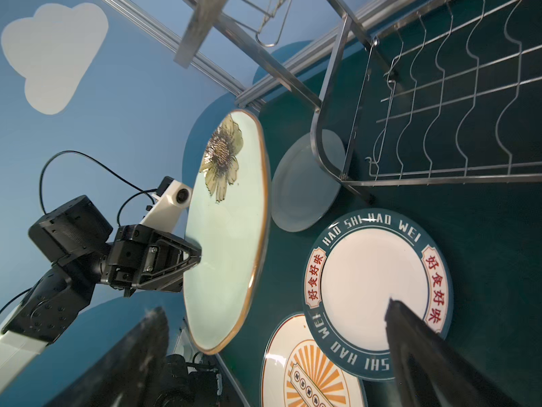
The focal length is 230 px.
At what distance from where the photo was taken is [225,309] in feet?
0.629

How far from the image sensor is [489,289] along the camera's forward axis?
0.240 m

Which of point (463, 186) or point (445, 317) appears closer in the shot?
point (445, 317)

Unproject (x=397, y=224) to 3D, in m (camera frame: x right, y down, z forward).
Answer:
(0.174, 0.025, 0.318)

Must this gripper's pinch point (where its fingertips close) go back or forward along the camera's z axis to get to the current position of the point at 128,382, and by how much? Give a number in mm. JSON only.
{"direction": "back", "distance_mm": 19}

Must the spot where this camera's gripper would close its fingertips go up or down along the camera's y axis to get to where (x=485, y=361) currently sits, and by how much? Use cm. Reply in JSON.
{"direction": "down", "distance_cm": 9.7}

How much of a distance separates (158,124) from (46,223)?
51.0cm

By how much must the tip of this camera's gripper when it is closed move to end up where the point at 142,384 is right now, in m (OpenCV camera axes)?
(-0.044, 0.015, -0.014)

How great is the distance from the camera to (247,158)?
0.195 m

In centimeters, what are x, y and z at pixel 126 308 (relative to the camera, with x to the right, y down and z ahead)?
(-43.0, 28.7, 70.0)

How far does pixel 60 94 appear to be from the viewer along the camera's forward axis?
0.569 meters

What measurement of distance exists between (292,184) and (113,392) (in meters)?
0.488

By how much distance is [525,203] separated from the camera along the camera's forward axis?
0.235 metres

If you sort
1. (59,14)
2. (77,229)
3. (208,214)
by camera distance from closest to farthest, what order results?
1. (208,214)
2. (77,229)
3. (59,14)

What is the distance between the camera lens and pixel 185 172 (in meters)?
0.762

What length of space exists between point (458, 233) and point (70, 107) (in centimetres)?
85.5

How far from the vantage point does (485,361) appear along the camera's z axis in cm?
23.1

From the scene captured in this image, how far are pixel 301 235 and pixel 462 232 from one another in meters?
0.264

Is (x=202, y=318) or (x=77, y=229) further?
(x=77, y=229)

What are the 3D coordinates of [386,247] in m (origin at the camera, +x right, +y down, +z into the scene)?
(0.162, 0.056, 0.326)

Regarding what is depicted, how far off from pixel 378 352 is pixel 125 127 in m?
0.764

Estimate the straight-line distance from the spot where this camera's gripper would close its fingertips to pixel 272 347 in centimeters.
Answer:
37.6

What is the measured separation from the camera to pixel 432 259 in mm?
271

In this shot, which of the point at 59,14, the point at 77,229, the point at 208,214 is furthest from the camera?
the point at 59,14

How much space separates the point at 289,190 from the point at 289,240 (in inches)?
4.35

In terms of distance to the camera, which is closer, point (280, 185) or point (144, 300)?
point (280, 185)

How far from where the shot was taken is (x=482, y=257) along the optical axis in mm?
251
